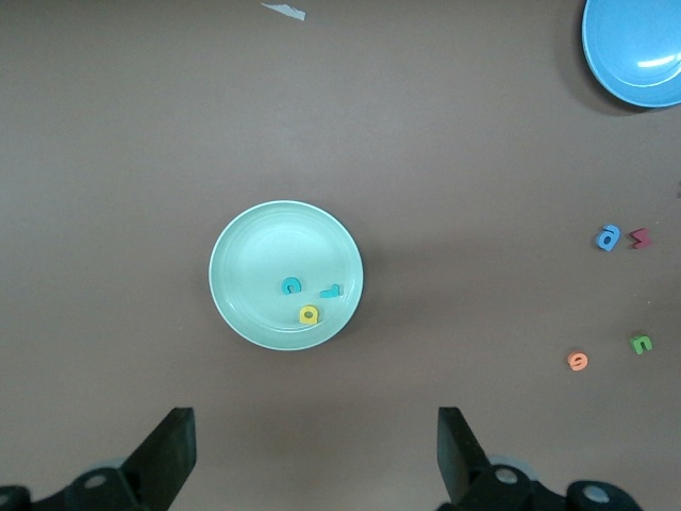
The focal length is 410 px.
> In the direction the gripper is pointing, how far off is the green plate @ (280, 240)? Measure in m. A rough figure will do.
Around 0.39 meters to go.
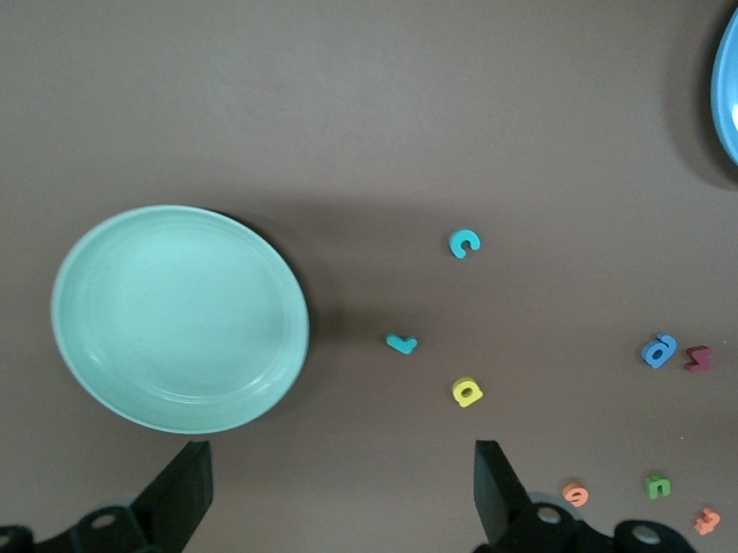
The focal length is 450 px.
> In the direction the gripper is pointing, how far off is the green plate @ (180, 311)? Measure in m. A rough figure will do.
Around 0.22 meters to go.
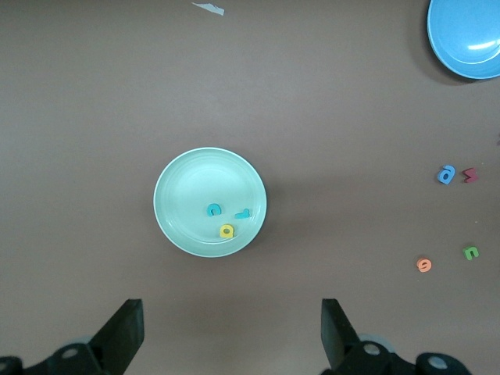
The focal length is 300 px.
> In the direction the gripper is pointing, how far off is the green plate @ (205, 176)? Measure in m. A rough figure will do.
Around 0.39 meters to go.
